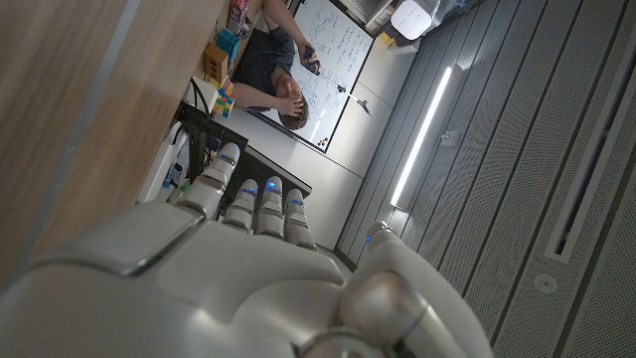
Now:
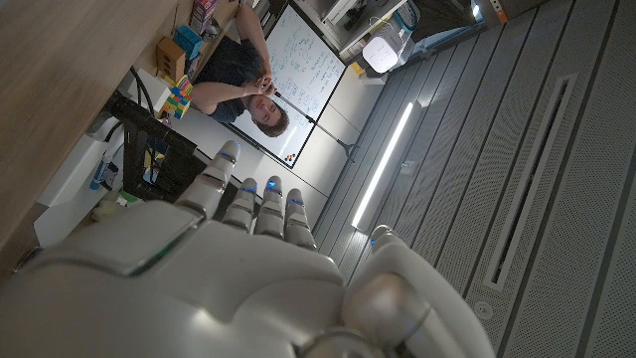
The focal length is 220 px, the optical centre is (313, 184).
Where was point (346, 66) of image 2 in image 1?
[373, 38]
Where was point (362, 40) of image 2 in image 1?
[389, 7]
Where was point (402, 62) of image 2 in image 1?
[437, 22]
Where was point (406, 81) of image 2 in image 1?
[442, 43]
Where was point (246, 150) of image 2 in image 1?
[281, 140]
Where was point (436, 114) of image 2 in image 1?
[480, 77]
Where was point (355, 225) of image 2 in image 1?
[394, 203]
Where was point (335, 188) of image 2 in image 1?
[370, 168]
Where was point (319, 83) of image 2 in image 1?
[346, 61]
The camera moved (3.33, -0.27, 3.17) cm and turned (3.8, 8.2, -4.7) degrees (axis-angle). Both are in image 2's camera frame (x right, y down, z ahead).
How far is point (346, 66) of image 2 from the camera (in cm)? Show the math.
In image 1: (373, 38)
Lens distortion: small, but non-square pixels can throw off triangulation
Depth by eye ≈ 236.3 cm
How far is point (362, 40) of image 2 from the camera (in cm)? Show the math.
In image 1: (389, 7)
Lens distortion: small, but non-square pixels can throw off triangulation
Depth by eye ≈ 218.4 cm
